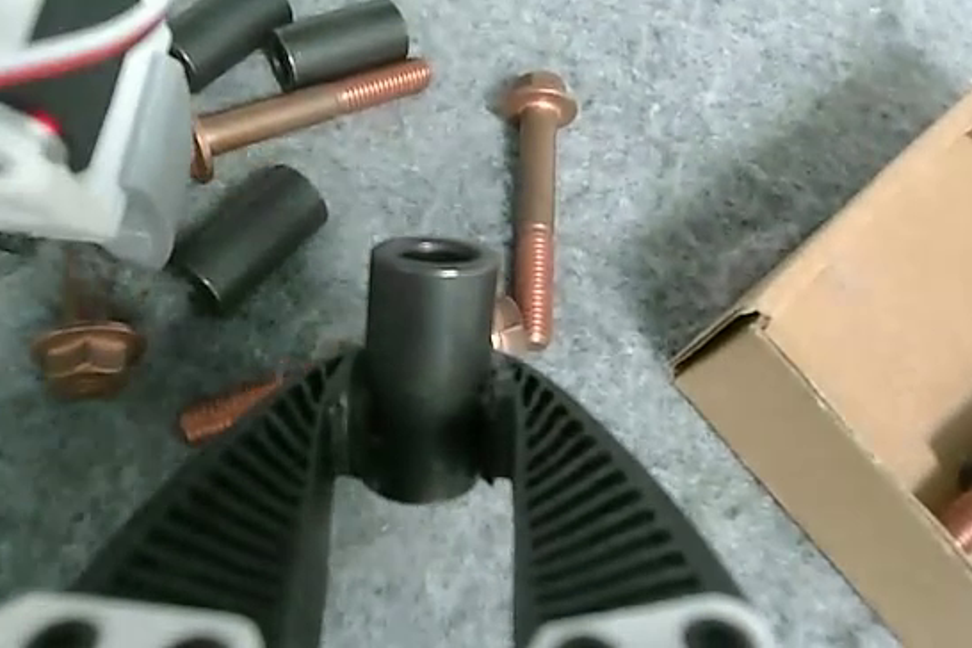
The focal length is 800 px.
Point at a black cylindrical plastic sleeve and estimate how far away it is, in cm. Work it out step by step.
Position in the image: (326, 47)
Endpoints: (270, 63), (404, 24)
Size in pixels = √((404 − 270)² + (63 − 24)²) = 140 px
Physical size ≈ 3.5 cm
Distance = focal length × physical size ÷ size in pixels = 800 × 3.5 ÷ 140 = 20.0 cm
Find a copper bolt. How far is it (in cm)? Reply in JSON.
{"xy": [246, 123], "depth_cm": 18.7}
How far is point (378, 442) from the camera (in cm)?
11.7
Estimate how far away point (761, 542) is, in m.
0.177
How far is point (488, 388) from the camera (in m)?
0.119
